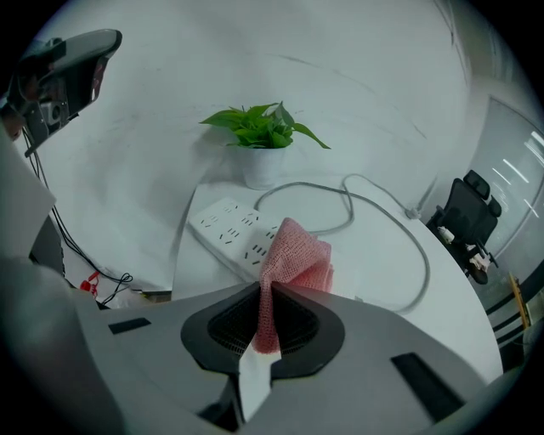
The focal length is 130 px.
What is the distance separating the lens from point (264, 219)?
0.175m

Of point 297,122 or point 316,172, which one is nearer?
point 297,122

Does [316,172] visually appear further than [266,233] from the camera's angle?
Yes

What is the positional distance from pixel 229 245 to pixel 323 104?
41.5 cm

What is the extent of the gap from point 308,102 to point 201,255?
1.353 feet

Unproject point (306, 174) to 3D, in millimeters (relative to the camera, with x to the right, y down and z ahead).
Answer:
(108, -135, 380)

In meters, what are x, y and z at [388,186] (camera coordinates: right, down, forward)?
(0.688, -0.187, 0.597)

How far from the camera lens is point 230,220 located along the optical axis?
0.564 feet

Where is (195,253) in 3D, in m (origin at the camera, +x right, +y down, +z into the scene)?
(-0.101, 0.048, 0.155)

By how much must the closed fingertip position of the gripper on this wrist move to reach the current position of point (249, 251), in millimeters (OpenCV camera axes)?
(-17, -16, 31)

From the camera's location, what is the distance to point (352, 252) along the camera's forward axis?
0.590 feet

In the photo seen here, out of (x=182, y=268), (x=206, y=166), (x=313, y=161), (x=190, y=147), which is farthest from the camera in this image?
(x=313, y=161)

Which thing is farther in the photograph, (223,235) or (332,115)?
(332,115)

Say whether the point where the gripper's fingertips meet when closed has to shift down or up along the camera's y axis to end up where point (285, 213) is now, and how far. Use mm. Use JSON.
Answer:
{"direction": "up", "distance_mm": 61}

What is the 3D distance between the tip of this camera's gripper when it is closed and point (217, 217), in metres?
0.111

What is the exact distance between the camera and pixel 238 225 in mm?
165

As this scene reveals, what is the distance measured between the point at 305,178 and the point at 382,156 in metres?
0.448

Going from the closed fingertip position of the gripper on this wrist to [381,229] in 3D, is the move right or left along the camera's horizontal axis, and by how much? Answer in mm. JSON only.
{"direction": "right", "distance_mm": 237}

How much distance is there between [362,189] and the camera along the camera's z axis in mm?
350

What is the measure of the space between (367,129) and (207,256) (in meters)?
0.598

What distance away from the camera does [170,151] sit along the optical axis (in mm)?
238

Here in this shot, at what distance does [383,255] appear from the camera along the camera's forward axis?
176 millimetres

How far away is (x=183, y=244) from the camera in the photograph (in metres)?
0.163

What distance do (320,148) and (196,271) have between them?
41.8 cm

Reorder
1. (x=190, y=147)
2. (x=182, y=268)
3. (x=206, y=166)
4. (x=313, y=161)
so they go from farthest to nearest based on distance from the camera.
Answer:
1. (x=313, y=161)
2. (x=206, y=166)
3. (x=190, y=147)
4. (x=182, y=268)

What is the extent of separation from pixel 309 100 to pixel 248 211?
33.4 centimetres

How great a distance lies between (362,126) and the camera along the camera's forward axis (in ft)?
1.097
